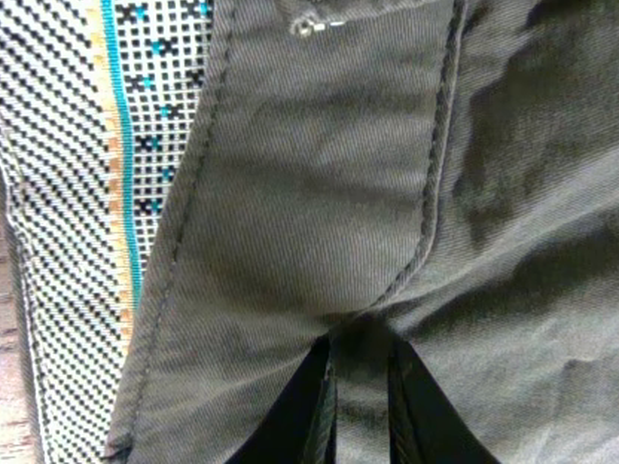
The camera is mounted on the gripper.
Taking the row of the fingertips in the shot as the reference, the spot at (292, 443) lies below it.
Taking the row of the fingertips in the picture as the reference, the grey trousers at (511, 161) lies above it.
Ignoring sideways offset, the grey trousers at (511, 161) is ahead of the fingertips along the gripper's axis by 1.4 cm.
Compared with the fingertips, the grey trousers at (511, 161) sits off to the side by 2.8 cm to the right.
